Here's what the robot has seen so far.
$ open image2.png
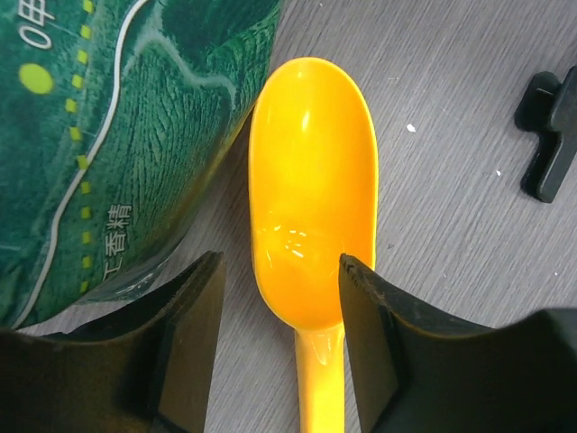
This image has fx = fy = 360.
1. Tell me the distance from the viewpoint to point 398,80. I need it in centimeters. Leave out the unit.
20.0
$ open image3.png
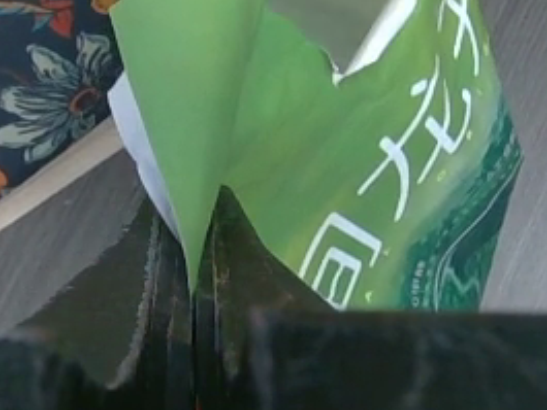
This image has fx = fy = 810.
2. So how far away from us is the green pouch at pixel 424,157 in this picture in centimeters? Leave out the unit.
21.3
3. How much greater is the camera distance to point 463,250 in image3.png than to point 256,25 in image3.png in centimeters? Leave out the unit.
12.6
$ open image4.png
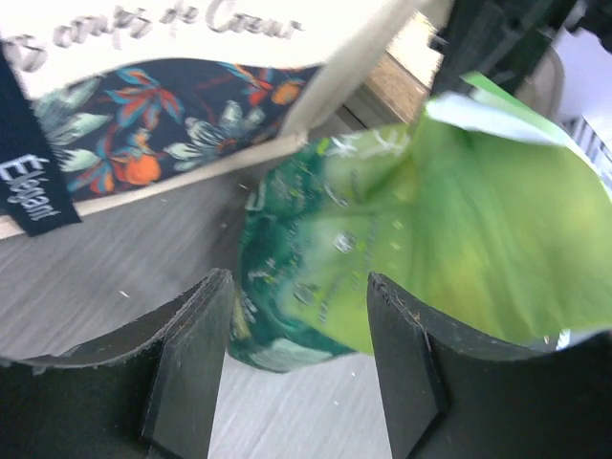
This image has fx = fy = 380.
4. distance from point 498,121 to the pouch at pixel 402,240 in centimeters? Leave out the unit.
7.9
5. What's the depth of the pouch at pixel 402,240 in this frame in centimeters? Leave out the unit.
21.7
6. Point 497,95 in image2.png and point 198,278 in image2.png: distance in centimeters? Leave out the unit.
20.1
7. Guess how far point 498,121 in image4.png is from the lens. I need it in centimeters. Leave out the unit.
17.5
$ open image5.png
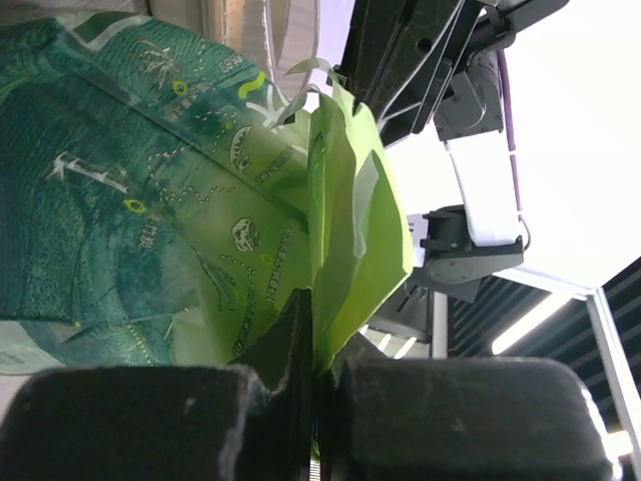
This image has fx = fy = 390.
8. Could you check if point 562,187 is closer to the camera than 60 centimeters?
no
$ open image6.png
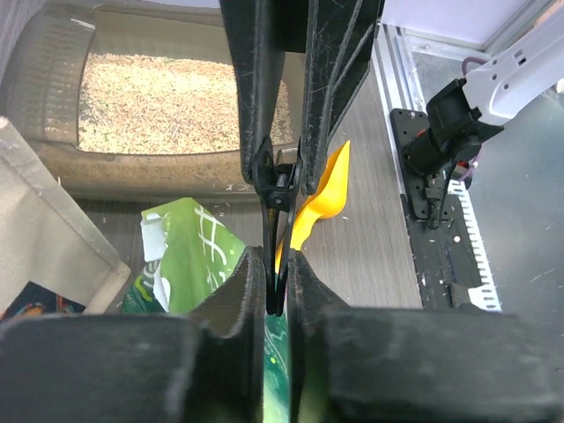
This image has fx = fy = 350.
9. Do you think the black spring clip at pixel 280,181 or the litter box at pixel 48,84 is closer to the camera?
black spring clip
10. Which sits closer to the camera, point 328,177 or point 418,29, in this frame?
point 328,177
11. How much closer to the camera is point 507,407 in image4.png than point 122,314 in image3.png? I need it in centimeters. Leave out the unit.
3.2
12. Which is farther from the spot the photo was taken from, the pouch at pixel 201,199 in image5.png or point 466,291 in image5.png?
point 466,291 in image5.png
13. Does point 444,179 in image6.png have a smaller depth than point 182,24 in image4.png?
no
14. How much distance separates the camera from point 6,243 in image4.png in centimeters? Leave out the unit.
29.2
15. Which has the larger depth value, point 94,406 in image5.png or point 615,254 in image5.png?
point 615,254 in image5.png
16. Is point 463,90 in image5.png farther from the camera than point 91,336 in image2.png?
yes
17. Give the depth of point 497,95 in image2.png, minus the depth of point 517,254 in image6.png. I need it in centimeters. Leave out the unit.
-33.1
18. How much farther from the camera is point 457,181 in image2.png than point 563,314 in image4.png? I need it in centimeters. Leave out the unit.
4.2
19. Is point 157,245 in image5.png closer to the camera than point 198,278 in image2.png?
no
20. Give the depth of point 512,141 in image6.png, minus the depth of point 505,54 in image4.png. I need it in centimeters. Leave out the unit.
41.1
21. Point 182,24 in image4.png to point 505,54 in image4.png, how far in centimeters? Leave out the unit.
19.3
